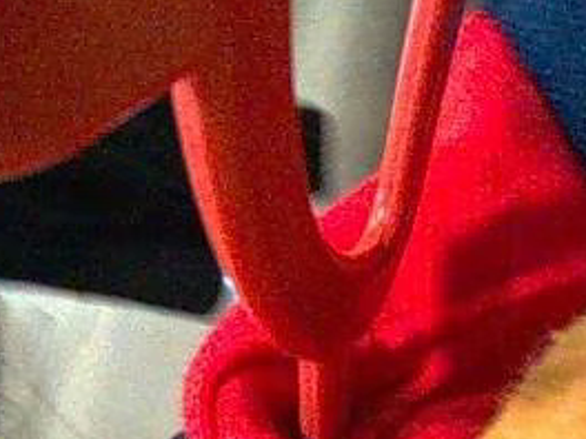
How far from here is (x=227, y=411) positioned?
7.6cm

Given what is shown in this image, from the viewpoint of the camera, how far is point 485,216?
95mm

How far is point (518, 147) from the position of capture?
3.91 inches

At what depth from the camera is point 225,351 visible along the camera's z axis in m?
0.08

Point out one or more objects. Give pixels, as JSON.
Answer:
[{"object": "red plastic hanger", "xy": [240, 87]}]

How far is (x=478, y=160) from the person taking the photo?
0.324 feet

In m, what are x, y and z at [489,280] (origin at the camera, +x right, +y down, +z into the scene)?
(0.020, 0.006, 0.091)

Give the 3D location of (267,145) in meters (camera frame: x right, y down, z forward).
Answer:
(-0.002, -0.005, 0.061)

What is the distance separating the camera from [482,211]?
9.5cm

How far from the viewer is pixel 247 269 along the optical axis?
0.202 feet

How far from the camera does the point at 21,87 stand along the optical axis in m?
0.05
